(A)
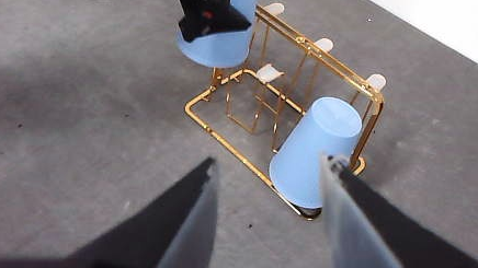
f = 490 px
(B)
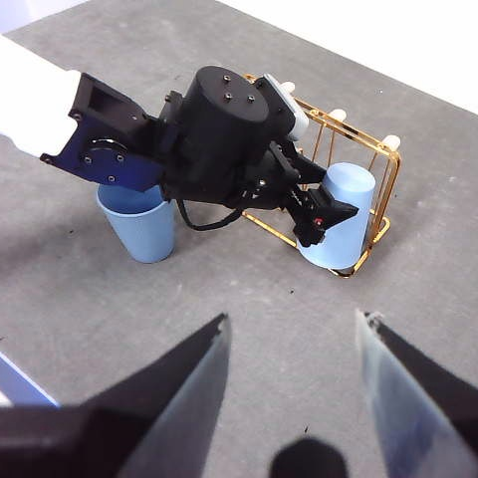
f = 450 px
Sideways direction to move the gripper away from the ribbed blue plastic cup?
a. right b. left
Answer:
a
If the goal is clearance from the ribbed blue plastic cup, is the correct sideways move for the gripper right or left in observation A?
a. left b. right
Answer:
a
